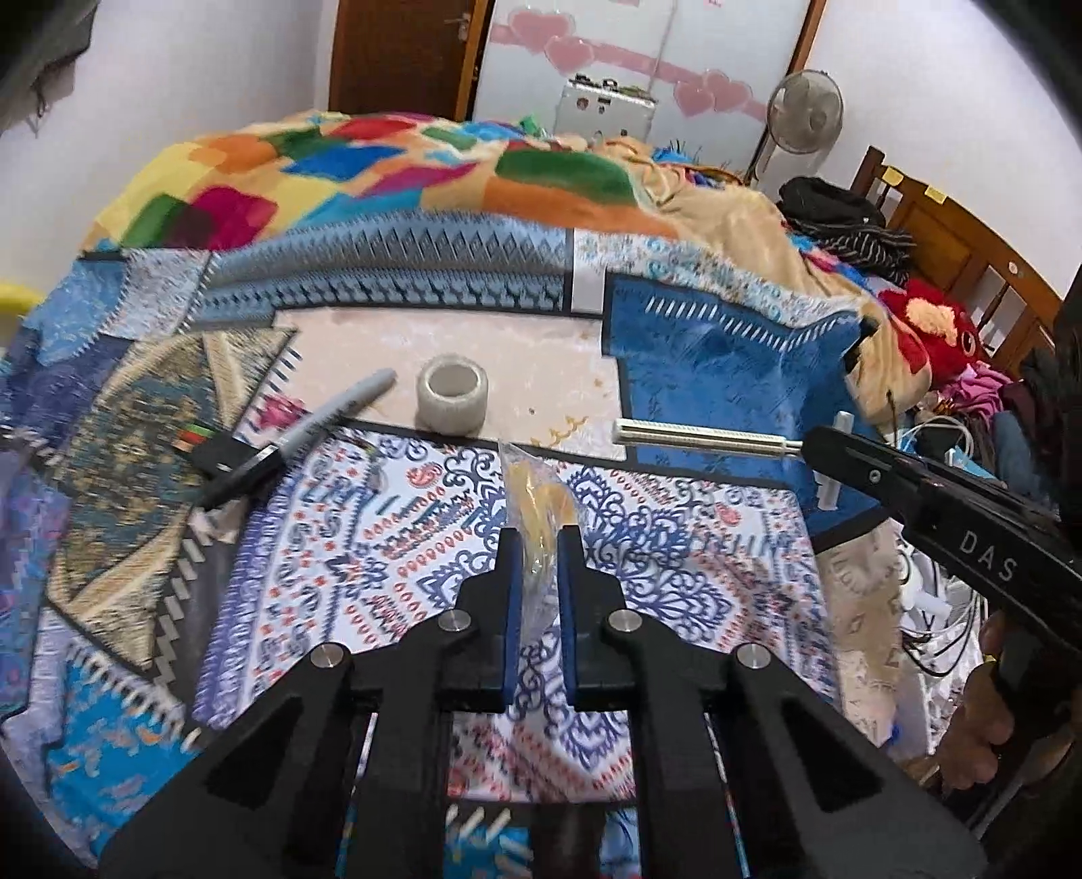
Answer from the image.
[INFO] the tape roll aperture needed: 35 millimeters
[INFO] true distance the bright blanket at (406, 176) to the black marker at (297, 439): 369 millimeters
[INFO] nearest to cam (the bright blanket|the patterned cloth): the patterned cloth
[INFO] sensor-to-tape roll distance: 211 millimeters
